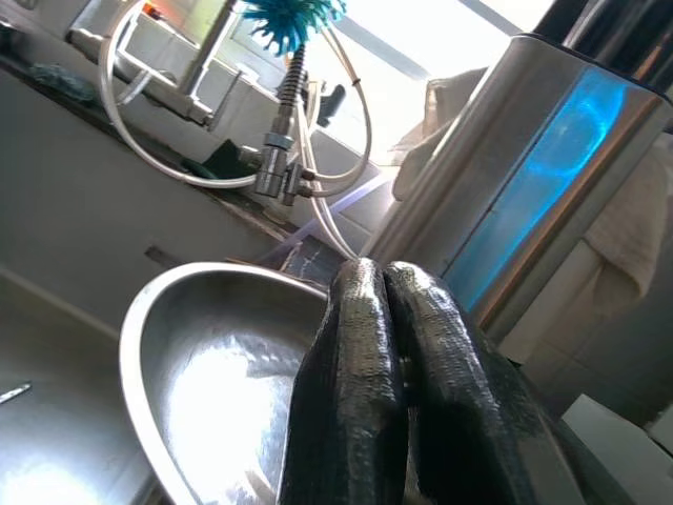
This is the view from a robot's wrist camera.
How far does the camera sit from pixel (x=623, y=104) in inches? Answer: 10.0 inches
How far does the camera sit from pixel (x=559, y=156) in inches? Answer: 10.3 inches
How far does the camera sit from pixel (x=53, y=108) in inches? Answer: 19.0 inches
